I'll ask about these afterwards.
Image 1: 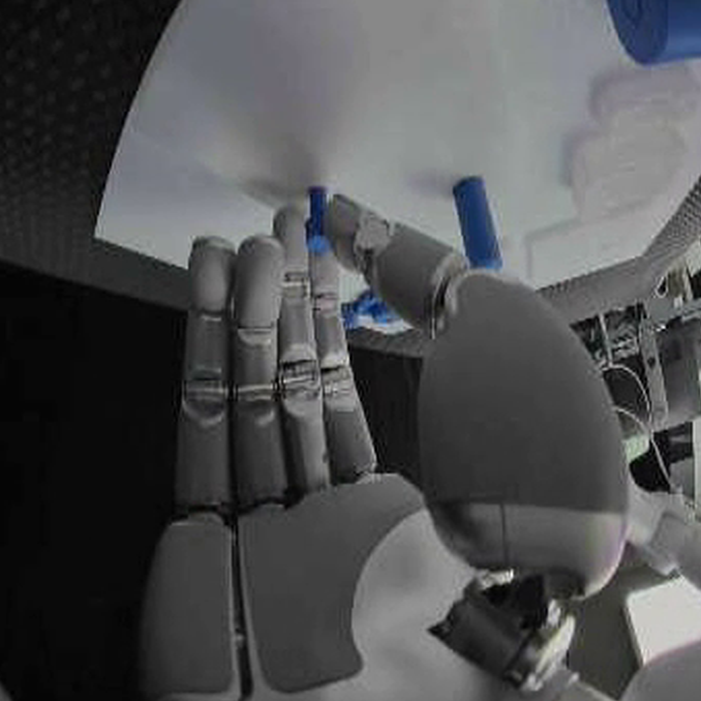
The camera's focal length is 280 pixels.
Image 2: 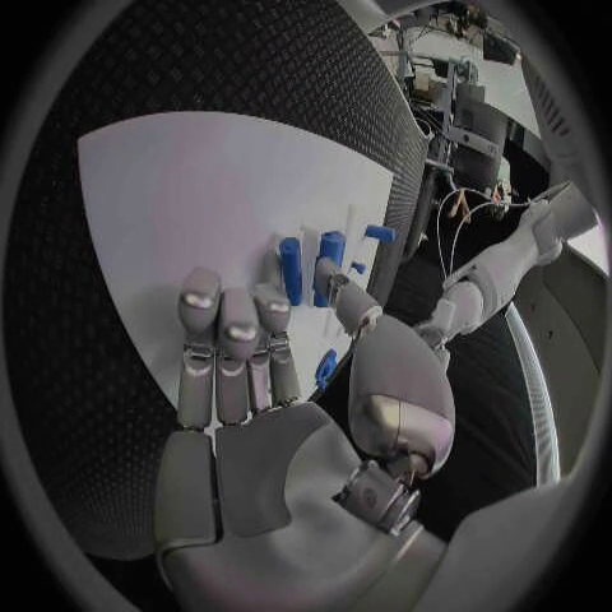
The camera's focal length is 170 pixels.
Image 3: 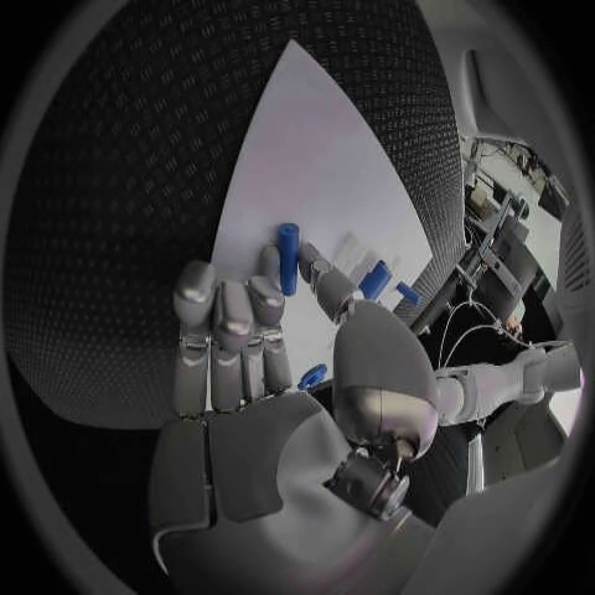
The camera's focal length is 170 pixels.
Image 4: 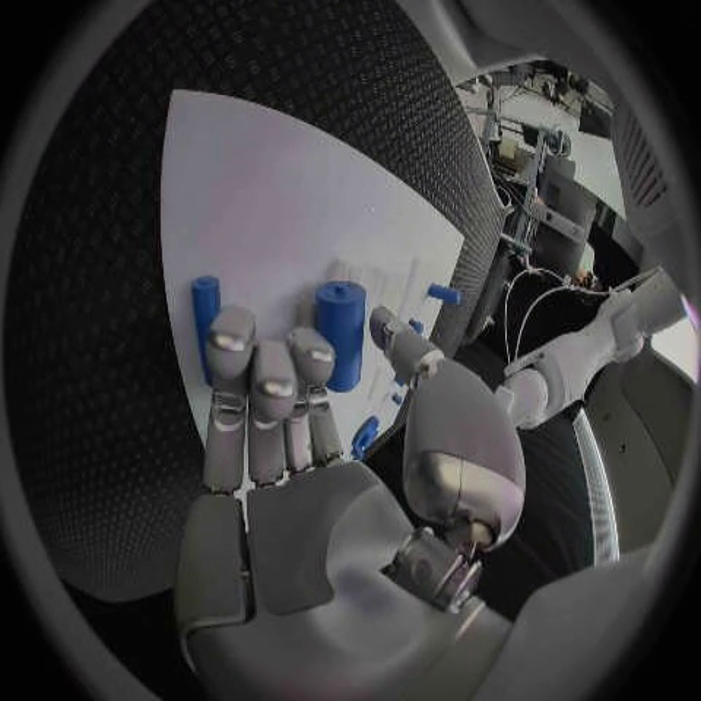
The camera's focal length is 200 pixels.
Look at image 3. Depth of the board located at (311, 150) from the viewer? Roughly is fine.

9 cm

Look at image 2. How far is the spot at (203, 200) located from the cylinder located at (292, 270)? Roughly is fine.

8 cm

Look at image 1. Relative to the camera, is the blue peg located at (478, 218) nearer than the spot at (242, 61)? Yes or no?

no

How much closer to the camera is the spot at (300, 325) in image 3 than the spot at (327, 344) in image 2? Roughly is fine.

11 cm

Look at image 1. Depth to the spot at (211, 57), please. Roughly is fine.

6 cm

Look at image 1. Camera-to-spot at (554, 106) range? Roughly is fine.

8 cm

